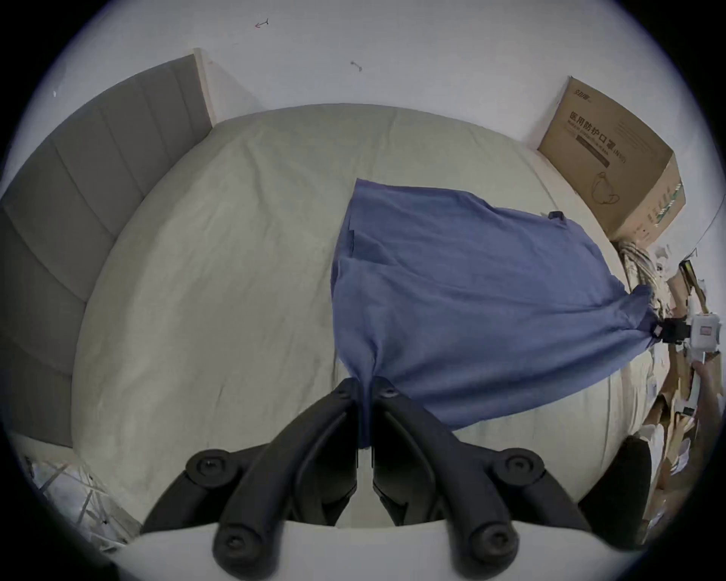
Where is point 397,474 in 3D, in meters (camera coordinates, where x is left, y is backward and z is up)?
(-0.014, -0.064, -0.073)

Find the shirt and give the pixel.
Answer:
(451, 294)

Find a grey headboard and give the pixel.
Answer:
(78, 190)

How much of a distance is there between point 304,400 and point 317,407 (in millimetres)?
116

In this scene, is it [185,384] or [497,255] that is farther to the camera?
[497,255]

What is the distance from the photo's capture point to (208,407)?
16.0cm

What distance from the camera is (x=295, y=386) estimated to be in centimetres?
18.3

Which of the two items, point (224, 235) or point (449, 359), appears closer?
point (449, 359)

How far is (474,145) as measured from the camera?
1.622 ft

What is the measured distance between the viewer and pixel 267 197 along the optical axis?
30.5 cm

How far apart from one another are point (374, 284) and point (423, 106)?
86.0 cm

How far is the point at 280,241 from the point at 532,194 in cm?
58.8

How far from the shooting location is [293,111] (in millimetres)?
557

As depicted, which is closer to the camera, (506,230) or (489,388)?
(489,388)

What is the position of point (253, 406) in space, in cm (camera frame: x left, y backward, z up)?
(10.4, -16.8, -10.9)

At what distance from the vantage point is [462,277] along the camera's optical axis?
24.1 centimetres

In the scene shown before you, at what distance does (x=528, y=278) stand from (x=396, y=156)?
13.63 inches

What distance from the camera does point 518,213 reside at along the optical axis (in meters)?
0.315

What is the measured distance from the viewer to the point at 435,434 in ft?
0.197
